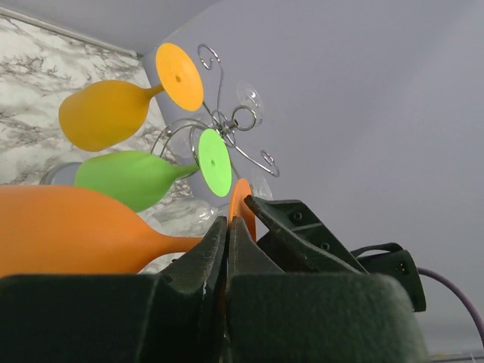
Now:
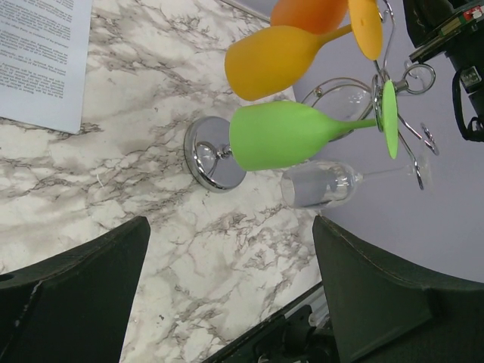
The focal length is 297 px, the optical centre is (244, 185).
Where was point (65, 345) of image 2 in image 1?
on the gripper
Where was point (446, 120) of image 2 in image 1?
[295, 139]
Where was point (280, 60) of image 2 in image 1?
[117, 115]
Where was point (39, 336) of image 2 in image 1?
on the gripper
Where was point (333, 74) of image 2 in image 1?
hidden
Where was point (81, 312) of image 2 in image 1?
on the gripper
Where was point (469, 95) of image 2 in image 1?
moved
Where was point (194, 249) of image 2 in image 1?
hidden
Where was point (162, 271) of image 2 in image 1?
hidden
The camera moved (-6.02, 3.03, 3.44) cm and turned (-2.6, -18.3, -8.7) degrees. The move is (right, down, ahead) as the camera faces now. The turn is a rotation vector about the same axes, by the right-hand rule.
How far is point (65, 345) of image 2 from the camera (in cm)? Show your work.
Same point in image 1: it moves with the camera, so can't triangulate
Depth ≈ 7.9 cm
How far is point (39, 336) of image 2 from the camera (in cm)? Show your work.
Same point in image 1: it moves with the camera, so can't triangulate
Depth ≈ 6.9 cm
